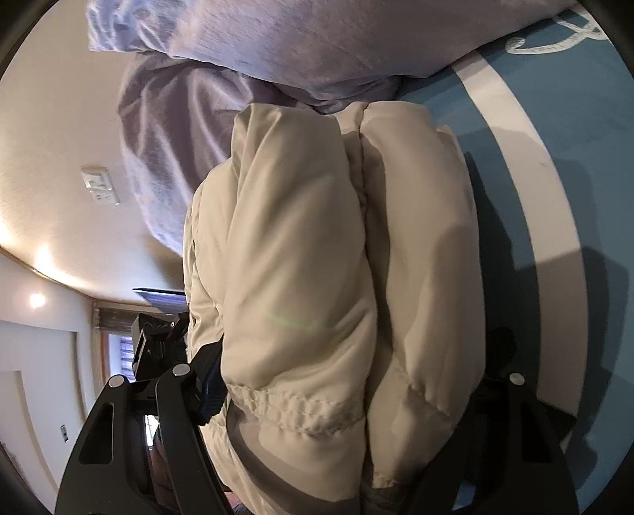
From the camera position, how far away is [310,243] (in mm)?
68

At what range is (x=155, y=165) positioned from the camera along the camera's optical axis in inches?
11.70

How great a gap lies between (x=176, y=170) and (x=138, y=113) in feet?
0.373

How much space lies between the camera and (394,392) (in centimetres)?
6.1

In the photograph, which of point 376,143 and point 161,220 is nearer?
point 376,143

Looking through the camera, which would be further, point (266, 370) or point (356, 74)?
point (356, 74)

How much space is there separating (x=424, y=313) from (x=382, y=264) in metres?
0.021

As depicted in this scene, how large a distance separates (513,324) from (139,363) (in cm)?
35.9

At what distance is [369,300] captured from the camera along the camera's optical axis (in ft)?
0.231

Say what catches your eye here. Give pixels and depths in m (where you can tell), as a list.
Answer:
- jacket (317, 258): 0.068 m
- wall switch (99, 186)

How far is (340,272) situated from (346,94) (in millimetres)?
211

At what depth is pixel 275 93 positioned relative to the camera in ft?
0.742

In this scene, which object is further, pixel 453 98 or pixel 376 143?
pixel 453 98

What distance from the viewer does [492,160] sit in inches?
3.83

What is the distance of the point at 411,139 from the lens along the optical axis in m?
0.075

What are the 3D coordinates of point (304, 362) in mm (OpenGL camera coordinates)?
(-4, -29, -64)

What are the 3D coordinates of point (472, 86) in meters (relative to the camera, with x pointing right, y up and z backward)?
(0.097, 0.107, -0.101)

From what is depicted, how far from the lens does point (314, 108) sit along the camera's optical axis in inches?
9.24
